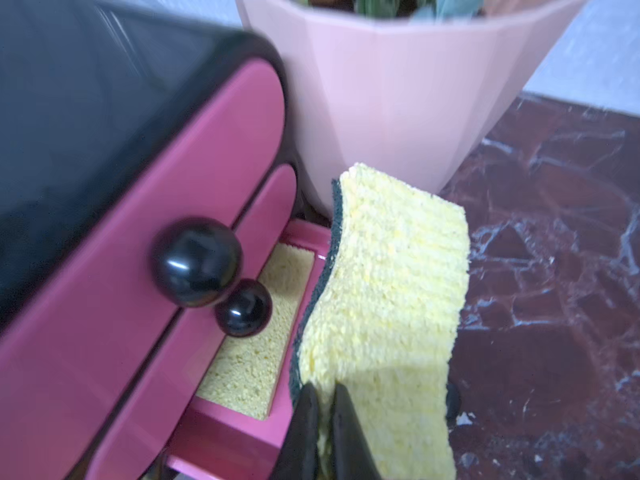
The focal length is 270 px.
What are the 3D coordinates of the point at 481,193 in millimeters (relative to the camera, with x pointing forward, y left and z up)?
(291, -175, 47)

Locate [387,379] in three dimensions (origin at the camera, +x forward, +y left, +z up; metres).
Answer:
(0.099, -0.025, -0.048)

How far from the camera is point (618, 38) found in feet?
1.053

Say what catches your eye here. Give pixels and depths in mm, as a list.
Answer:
- spare sponge [253, 357]: 194 mm
- open bottom drawer [233, 453]: 176 mm

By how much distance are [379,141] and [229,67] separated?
0.088 meters

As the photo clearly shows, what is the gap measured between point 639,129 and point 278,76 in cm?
45.9

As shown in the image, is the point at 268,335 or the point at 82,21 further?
the point at 268,335

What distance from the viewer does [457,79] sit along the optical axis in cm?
12.2

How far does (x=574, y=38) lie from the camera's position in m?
0.335

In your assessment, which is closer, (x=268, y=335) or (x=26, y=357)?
(x=26, y=357)

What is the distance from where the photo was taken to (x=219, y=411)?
19.3 cm

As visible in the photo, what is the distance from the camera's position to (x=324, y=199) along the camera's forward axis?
0.236m

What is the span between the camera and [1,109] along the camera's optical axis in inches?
3.25

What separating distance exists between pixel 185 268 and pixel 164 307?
3.0cm

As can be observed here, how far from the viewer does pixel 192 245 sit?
87 mm

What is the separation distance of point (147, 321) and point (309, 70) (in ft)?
0.408

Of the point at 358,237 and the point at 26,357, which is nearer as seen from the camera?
the point at 26,357

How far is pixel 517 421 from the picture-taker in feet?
0.647
